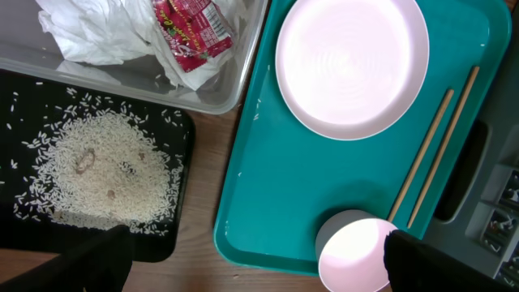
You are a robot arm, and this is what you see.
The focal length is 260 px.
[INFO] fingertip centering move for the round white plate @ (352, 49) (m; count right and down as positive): 0.112, -0.038
